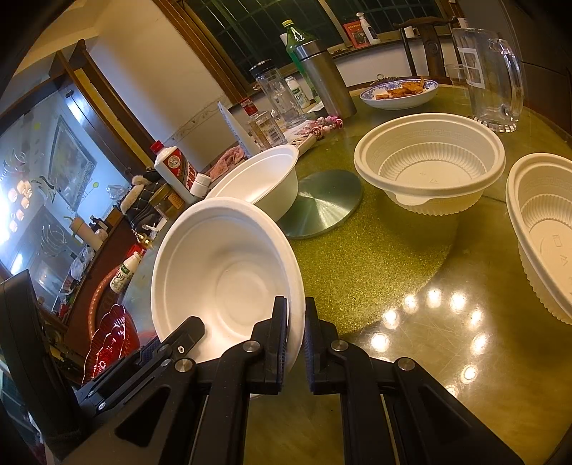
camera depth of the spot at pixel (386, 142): 206 millimeters
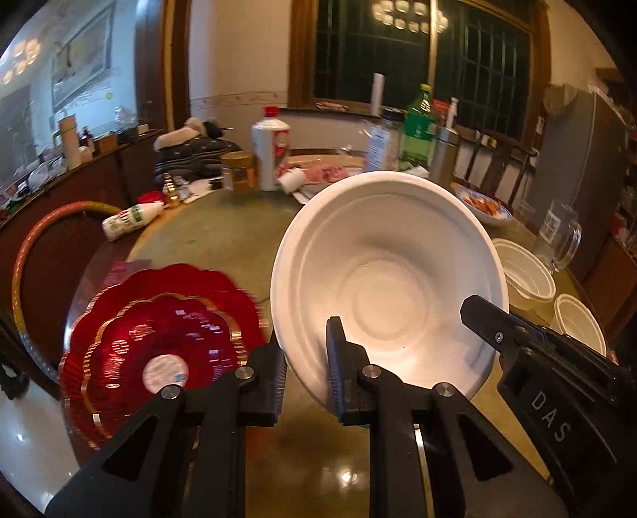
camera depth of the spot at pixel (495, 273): 113 millimeters
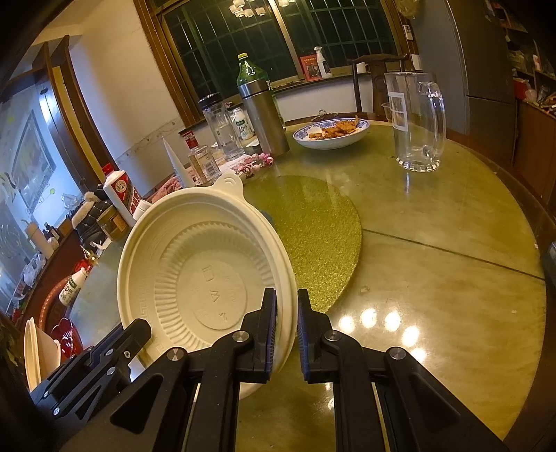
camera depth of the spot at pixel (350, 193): 314 millimeters
